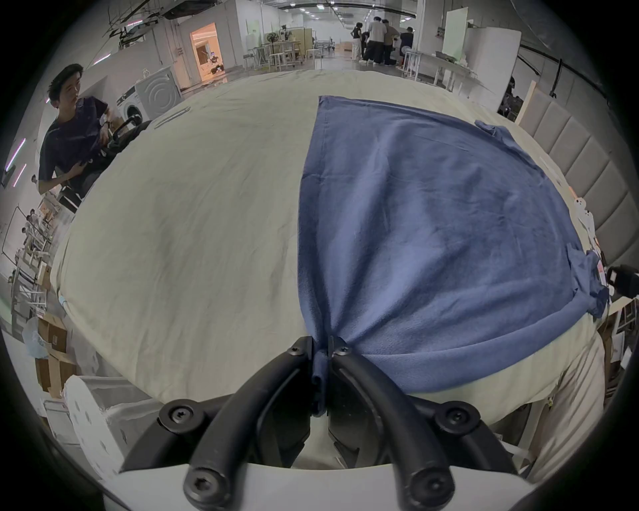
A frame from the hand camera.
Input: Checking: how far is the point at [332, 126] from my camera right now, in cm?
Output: 25.3cm
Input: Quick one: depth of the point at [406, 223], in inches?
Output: 6.5in
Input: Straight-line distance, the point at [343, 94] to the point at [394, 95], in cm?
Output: 15.1cm
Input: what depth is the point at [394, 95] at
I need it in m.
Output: 0.363m
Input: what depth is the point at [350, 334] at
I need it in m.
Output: 0.121m
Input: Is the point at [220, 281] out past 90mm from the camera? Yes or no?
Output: yes
